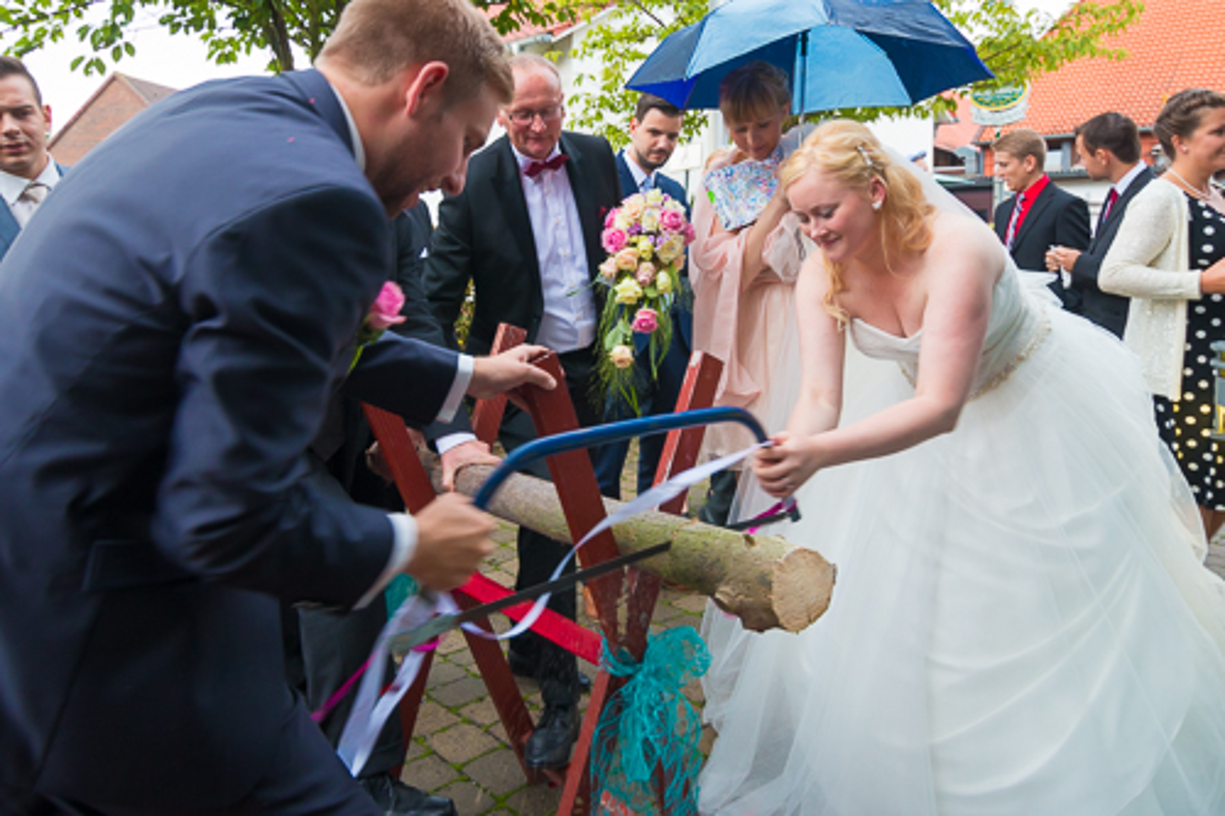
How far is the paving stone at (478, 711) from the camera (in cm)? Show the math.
Edge pixels: (458, 712), (490, 698)
True size ~ 13.7 cm
Apparent size = sqrt((490 - 458)**2 + (712 - 698)**2) = 35 px
Focal length ~ 910 px
Depth = focal length * true size / apparent size = 910 * 13.7 / 35 = 356.2 cm
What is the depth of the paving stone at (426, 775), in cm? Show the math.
Edge pixels: (400, 776), (458, 776)
True size ~ 19.9 cm
Apparent size = 458 - 400 = 58 px
Depth = focal length * true size / apparent size = 910 * 19.9 / 58 = 312.2 cm
